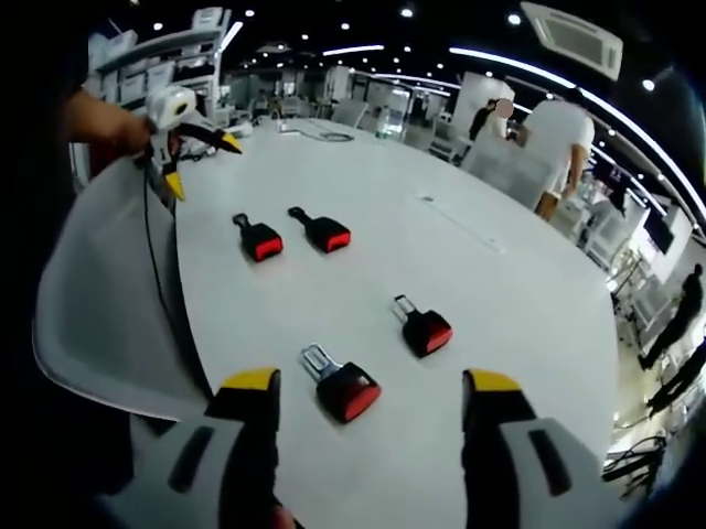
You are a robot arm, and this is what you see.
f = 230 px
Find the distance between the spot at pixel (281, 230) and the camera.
15.6 in.
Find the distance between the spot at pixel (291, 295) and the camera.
11.7 in.
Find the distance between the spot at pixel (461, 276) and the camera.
15.3 in.
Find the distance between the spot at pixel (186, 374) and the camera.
7.2 in.
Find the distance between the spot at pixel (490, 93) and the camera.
126.3 in.
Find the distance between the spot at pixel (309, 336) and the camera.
10.2 in.
